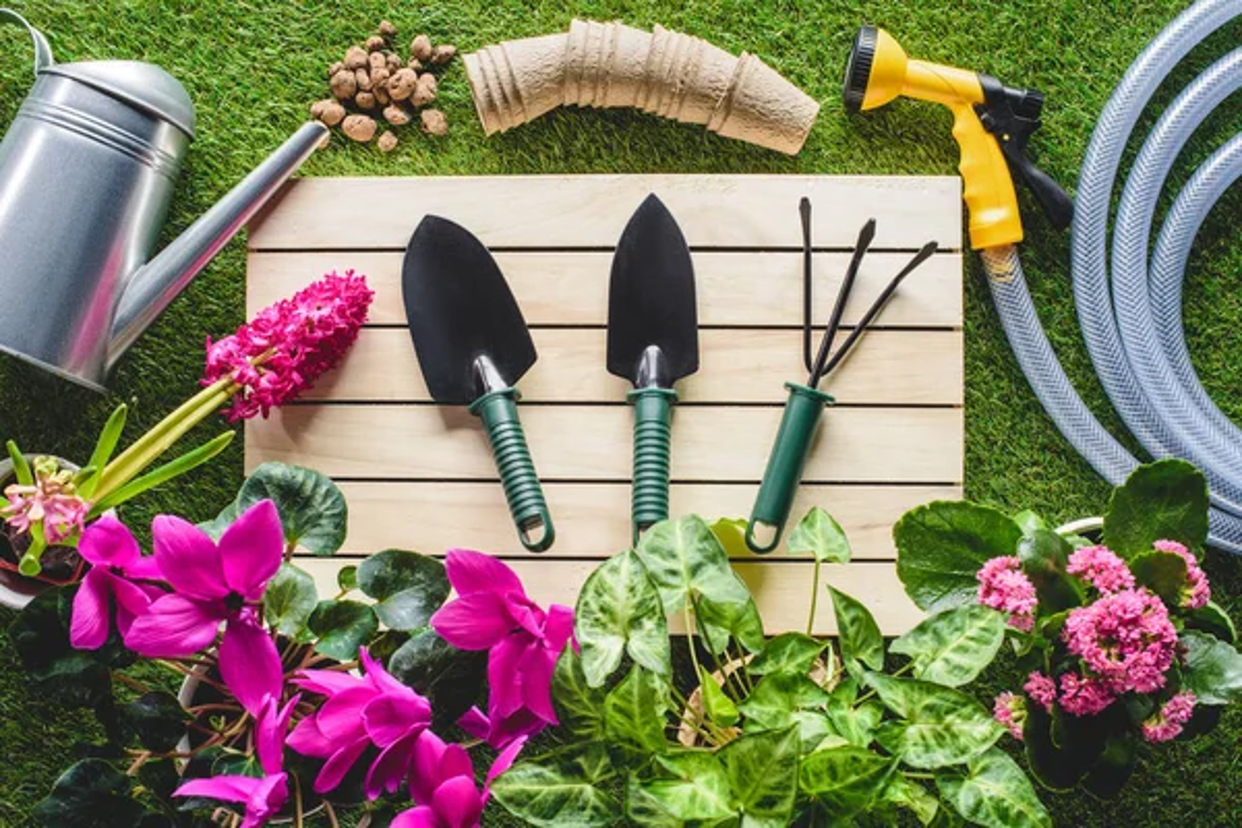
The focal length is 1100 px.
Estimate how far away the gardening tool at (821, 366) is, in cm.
105.5
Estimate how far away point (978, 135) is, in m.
1.130
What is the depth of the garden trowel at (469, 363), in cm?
109.1
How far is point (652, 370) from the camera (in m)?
1.085
